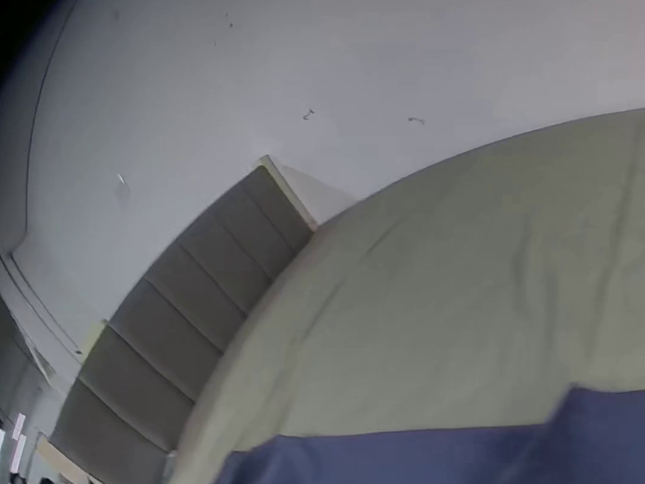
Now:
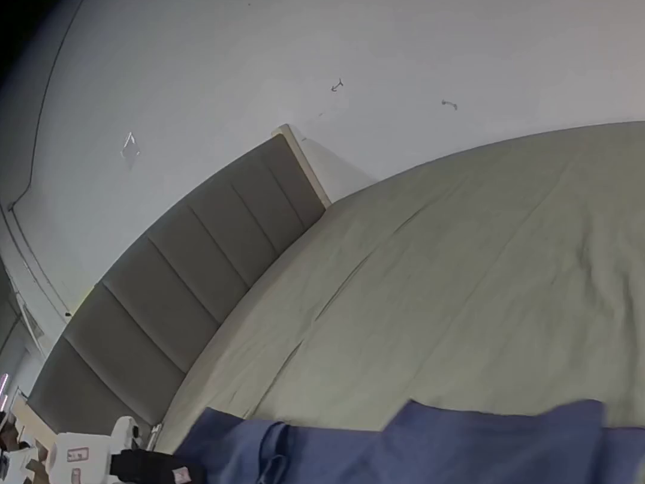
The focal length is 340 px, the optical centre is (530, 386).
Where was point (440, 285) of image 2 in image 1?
[397, 306]
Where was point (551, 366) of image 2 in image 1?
[477, 377]
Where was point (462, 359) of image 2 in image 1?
[408, 375]
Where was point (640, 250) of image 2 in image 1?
[573, 252]
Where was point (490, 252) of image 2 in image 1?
[441, 270]
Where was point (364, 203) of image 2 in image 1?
[344, 224]
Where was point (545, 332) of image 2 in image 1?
[476, 345]
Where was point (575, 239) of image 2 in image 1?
[516, 248]
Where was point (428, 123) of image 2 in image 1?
[399, 139]
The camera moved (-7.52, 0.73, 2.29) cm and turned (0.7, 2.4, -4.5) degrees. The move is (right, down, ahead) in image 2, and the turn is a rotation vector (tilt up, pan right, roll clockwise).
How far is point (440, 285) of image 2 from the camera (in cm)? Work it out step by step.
Match in image 1: (397, 306)
Lens distortion: too large to triangulate
Depth ≈ 38.7 cm
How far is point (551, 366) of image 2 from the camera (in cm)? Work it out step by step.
Match in image 1: (477, 377)
Lens distortion: small
Without the rotation = (477, 377) rotated by (-0.7, -2.4, 4.5) degrees = (463, 376)
Shift in x = 463 - 551 = -88 px
Pixels from centre = 463 - 530 = -67 px
Depth = (focal length × move right - pixels from centre × move ahead) / shift = (340 × (-7.52) - (-67) × 2.29) / (-88) = (-2556.8 - (-153.43)) / (-88) = -2403.37 / (-88) = 27.3 cm
